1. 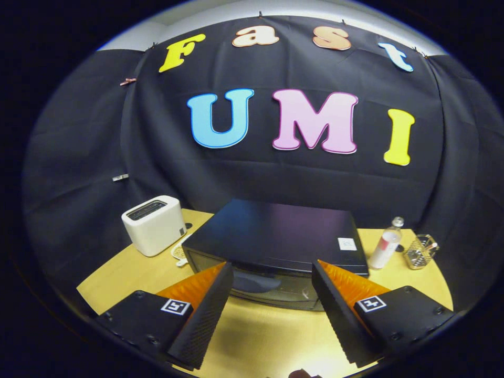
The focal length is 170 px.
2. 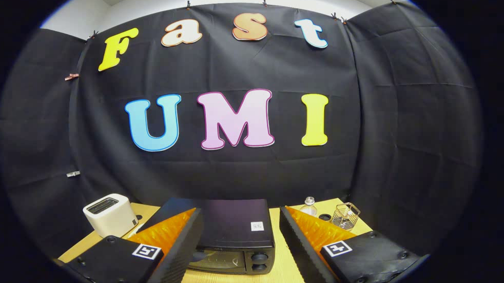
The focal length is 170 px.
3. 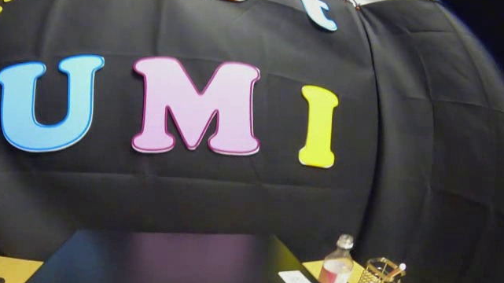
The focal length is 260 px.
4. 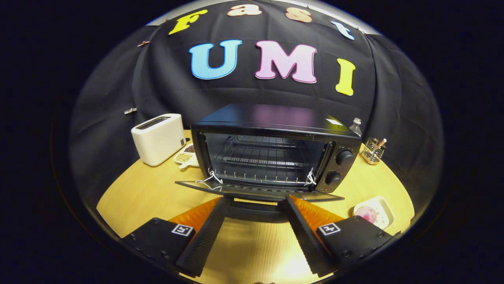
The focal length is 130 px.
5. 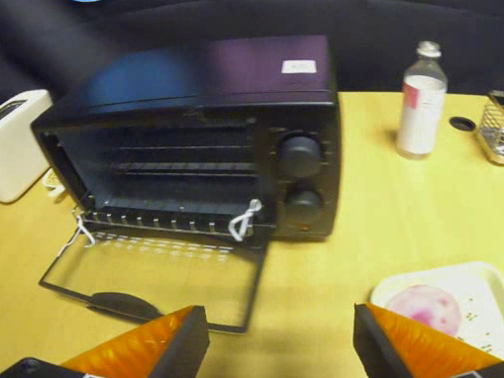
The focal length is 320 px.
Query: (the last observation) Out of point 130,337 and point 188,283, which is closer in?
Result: point 130,337
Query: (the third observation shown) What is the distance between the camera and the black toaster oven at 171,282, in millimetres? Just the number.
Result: 201
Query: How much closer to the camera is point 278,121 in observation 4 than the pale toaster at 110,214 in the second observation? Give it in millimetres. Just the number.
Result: 152
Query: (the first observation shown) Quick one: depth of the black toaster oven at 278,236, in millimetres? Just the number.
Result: 296
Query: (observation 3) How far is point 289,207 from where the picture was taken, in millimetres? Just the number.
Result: 813
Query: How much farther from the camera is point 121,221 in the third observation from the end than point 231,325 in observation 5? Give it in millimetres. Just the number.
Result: 285
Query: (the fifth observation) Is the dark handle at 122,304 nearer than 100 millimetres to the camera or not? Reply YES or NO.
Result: NO
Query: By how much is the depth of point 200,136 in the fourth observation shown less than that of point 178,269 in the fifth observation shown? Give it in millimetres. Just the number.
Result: 134
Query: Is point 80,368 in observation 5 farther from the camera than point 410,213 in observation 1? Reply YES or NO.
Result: NO
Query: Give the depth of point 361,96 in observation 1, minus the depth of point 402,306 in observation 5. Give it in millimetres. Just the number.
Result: 291
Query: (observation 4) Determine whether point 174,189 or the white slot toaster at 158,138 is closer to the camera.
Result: point 174,189
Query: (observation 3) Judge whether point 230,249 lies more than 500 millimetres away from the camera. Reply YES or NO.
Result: NO
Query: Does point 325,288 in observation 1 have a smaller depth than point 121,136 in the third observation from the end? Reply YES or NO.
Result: YES
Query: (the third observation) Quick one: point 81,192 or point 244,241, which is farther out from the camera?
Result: point 81,192
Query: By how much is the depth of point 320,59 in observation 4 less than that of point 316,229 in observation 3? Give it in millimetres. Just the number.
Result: 341
